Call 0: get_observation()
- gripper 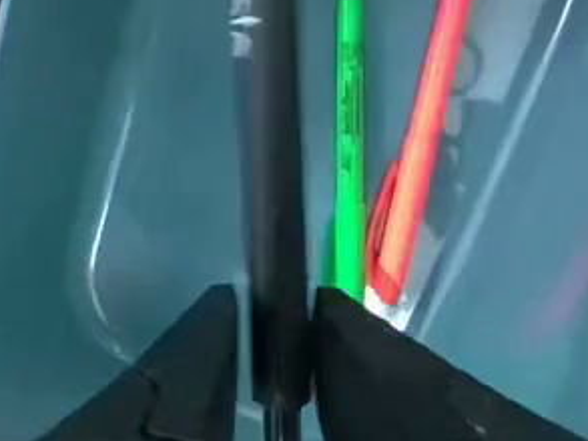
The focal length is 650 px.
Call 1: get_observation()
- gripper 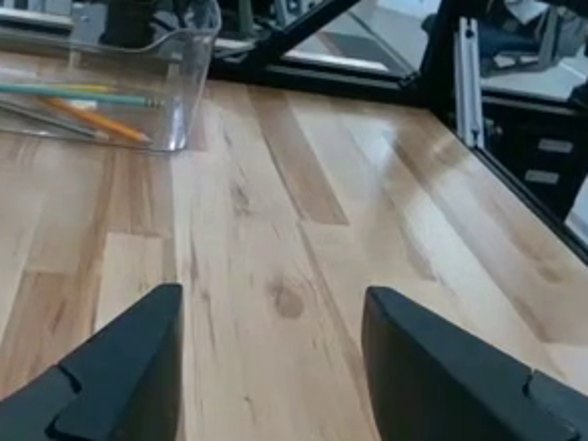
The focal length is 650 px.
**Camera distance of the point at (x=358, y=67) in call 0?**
242 millimeters.

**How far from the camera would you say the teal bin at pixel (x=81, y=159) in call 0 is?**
254 millimeters.

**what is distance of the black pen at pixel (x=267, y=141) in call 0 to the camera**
97 millimeters.

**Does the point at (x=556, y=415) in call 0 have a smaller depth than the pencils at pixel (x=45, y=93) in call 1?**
Yes.

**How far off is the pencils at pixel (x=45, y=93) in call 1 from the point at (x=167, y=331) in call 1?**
516 millimeters.

